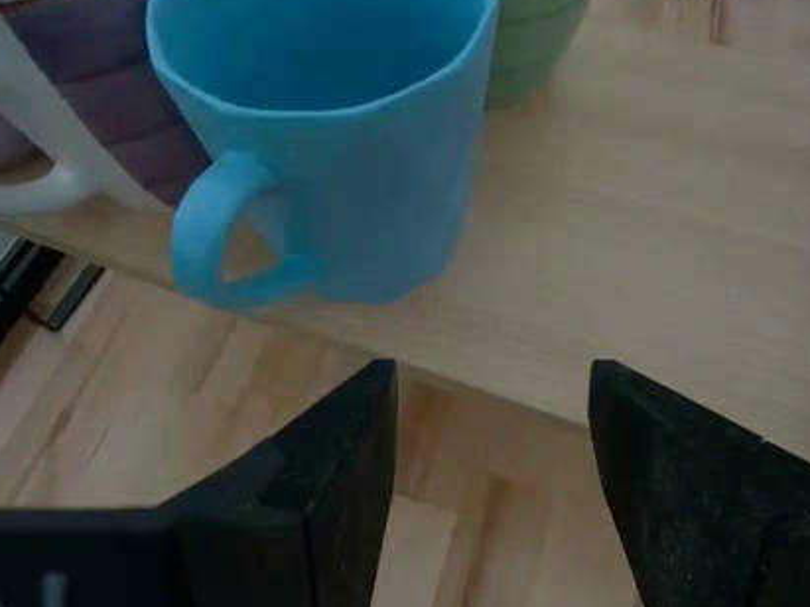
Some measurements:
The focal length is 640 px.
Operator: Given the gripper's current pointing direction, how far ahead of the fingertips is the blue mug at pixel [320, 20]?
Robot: Approximately 11.4 centimetres.
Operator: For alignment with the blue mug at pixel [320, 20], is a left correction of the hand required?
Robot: Yes.
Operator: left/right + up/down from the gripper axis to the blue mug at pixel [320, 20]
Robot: Left by 4.9 centimetres, up by 6.5 centimetres.
